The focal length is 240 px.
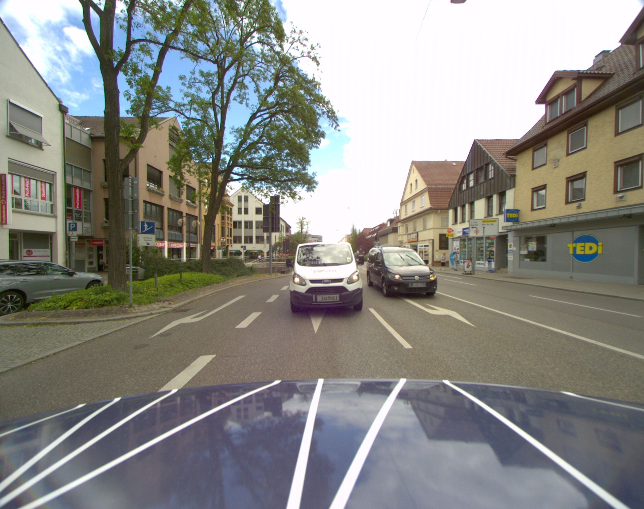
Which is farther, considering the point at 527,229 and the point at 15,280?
the point at 527,229

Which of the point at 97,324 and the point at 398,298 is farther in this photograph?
the point at 398,298

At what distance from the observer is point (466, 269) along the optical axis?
59.1 feet

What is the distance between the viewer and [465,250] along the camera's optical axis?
2403 cm

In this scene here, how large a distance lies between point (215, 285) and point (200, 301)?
286cm

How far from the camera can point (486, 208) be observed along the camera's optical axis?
20536 mm

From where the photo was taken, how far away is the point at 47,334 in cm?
561

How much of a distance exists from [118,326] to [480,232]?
2003 cm

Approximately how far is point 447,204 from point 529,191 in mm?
13950

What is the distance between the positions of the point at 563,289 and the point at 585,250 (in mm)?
4256

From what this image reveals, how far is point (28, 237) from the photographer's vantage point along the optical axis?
16760mm

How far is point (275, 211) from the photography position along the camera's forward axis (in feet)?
63.9

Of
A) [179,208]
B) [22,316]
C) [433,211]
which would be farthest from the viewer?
[433,211]

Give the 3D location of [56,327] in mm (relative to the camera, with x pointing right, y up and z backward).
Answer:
(-6593, -1805, -5966)

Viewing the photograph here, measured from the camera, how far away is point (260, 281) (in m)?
15.4

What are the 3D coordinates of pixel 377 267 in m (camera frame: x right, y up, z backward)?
(2.22, -0.53, -9.87)

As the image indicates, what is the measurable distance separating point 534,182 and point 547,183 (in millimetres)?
946

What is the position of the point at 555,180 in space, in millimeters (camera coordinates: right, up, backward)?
(13791, 4325, -14490)

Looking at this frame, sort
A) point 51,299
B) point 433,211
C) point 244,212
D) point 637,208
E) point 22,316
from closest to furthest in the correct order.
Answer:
1. point 22,316
2. point 51,299
3. point 637,208
4. point 433,211
5. point 244,212

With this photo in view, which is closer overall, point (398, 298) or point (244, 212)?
point (398, 298)

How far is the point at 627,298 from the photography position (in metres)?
8.48

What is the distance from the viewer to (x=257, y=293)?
11149 mm

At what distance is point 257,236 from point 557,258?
50.3m
